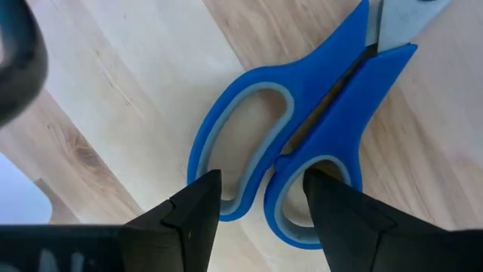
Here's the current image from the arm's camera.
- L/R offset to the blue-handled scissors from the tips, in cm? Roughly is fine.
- Right: 3 cm.
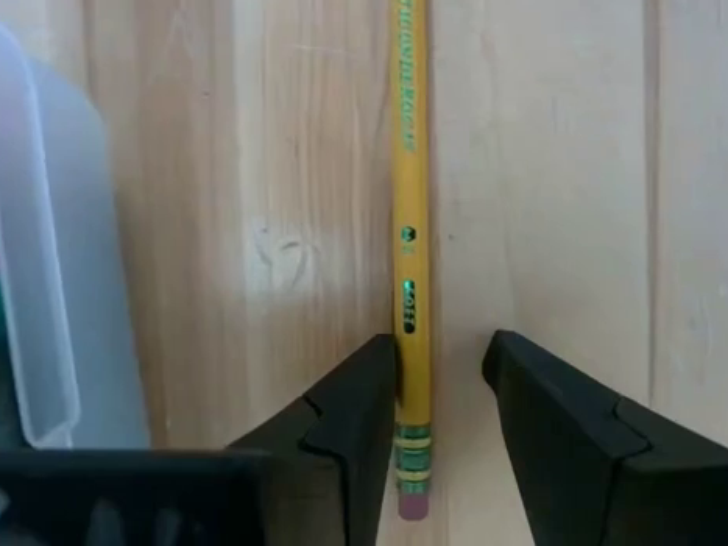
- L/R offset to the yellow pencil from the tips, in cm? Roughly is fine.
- Left: 1 cm.
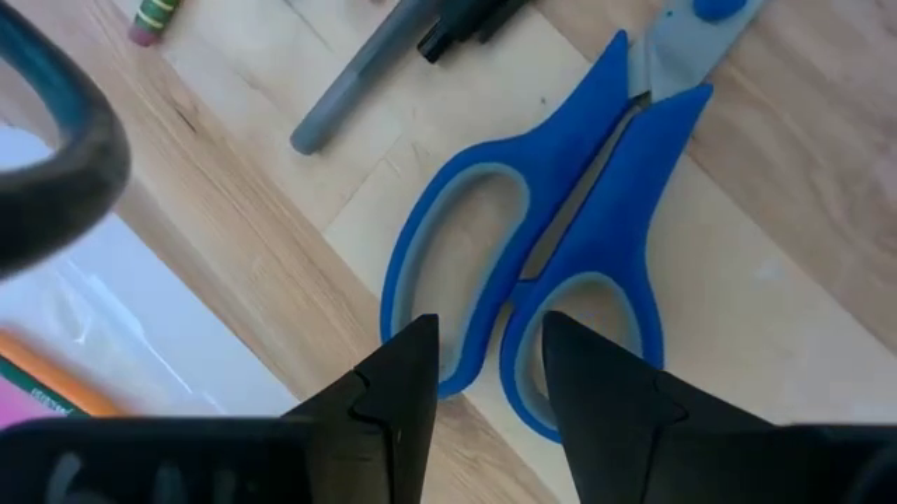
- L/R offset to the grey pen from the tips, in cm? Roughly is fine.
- Left: 4 cm.
